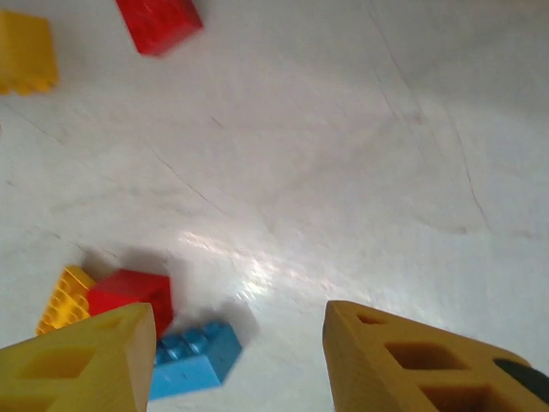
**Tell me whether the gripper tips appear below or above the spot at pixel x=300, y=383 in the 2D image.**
above

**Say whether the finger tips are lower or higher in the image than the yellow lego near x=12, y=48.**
lower

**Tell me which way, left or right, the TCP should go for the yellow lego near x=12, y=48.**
left

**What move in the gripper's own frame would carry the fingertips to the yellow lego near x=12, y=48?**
left: 125 millimetres / up: 44 millimetres / forward: 155 millimetres

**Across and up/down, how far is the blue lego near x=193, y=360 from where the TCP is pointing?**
left: 22 millimetres / down: 104 millimetres

